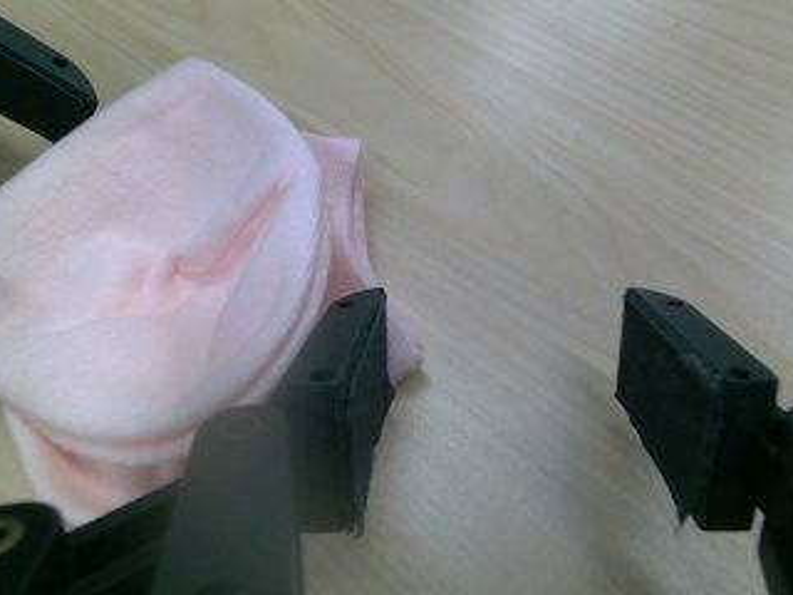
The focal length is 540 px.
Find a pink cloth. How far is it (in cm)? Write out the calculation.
Position in the image: (147, 268)
Edges: (3, 400), (327, 138)
Size in pixels = √((327 − 3)² + (400 − 138)²) = 417 px
Physical size ≈ 8.1 cm
Depth = focal length × physical size ÷ size in pixels = 540 × 8.1 ÷ 417 = 10.5 cm
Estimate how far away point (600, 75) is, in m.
0.175
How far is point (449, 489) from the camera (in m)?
0.107
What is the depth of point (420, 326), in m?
0.126
